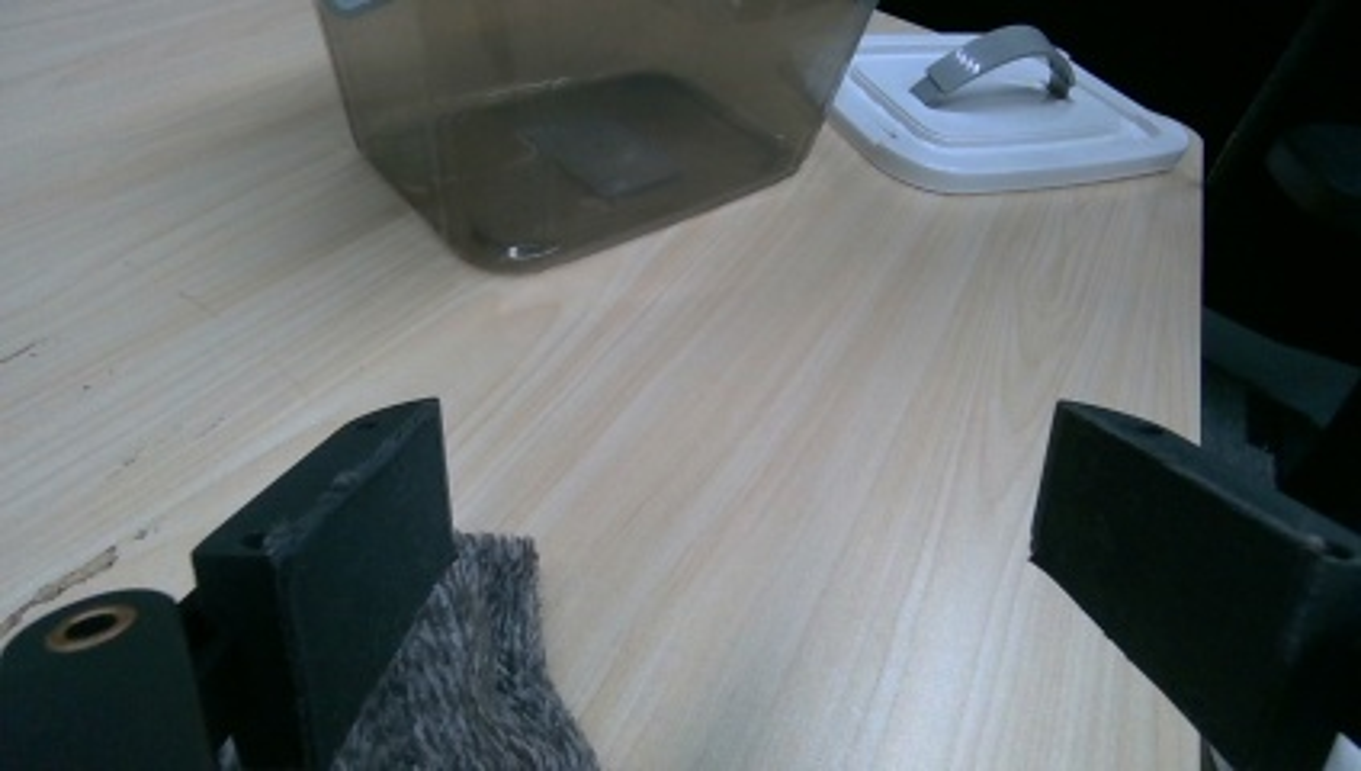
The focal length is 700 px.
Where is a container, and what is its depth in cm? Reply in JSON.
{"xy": [563, 120], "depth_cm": 23.0}
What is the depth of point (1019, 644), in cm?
19.7
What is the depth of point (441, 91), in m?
0.21
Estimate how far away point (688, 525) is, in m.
0.21
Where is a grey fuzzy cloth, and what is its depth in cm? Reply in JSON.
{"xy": [467, 711], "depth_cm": 14.1}
